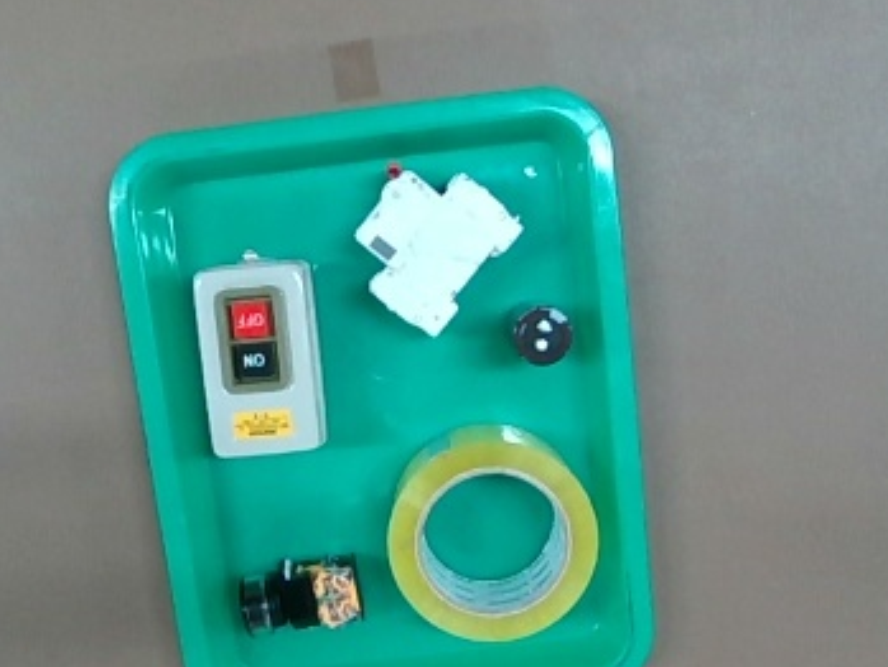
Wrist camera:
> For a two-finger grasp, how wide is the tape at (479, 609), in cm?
Maybe 11.0 centimeters.
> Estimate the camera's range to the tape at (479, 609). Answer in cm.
About 53.5 centimeters.
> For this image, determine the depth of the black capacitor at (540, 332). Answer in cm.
50.0 centimeters or so.
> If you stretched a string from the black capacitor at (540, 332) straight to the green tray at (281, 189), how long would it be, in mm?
Roughly 162 millimeters.
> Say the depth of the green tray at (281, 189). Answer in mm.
I'd say 536 millimeters.
